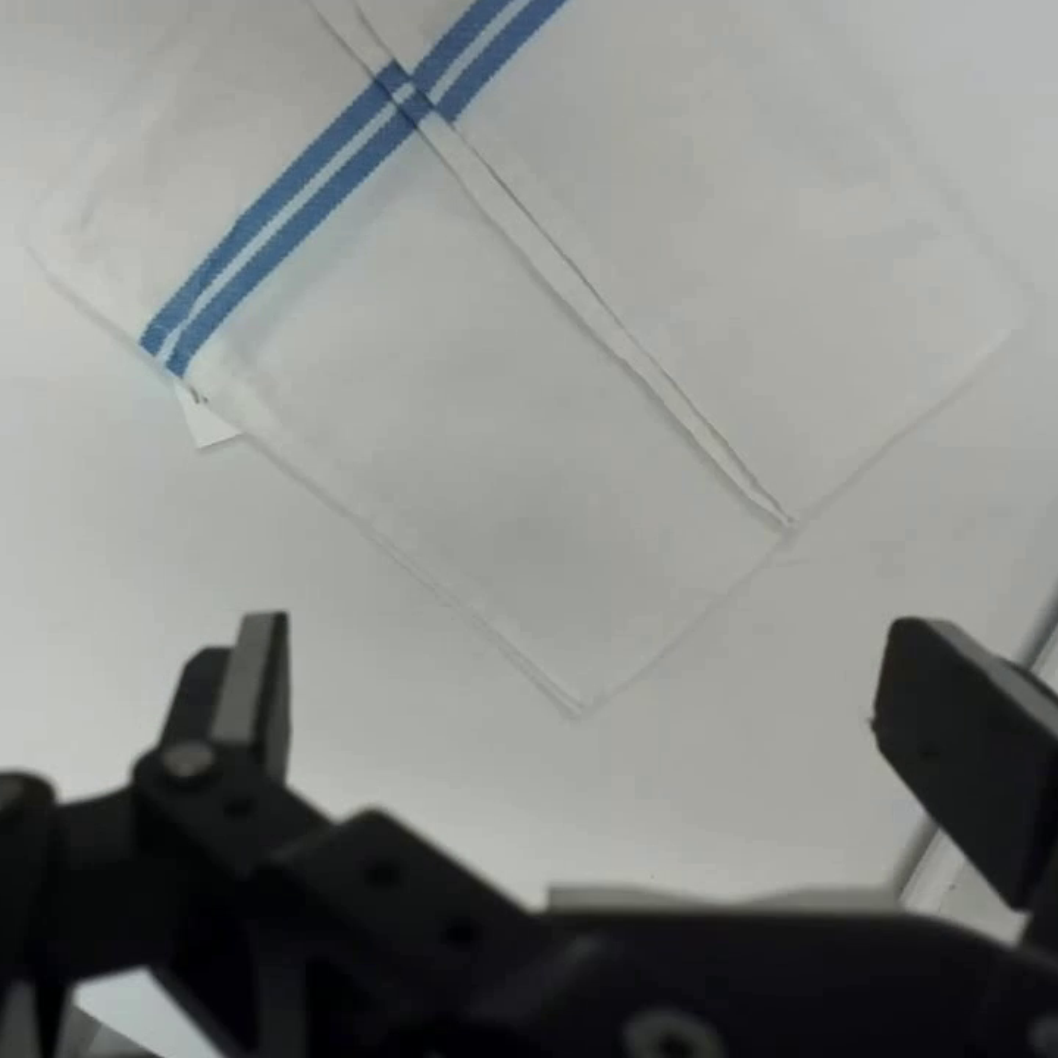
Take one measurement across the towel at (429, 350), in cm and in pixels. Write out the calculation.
Real size ≈ 34.0 cm
Edges: (124, 97), (723, 593)
Size in pixels = √((723 − 124)² + (593 − 97)²) = 778 px
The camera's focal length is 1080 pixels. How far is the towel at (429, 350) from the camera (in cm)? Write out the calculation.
Distance from the camera = focal length × real size ÷ size in pixels = 1080 × 34.0 ÷ 778 = 47.2 cm
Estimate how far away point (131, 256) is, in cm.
43.7
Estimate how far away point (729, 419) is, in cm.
47.9
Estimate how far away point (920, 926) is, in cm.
9.6
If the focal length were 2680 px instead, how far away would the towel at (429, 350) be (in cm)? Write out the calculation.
Distance from the camera = focal length × real size ÷ size in pixels = 2680 × 34.0 ÷ 778 = 117.1 cm
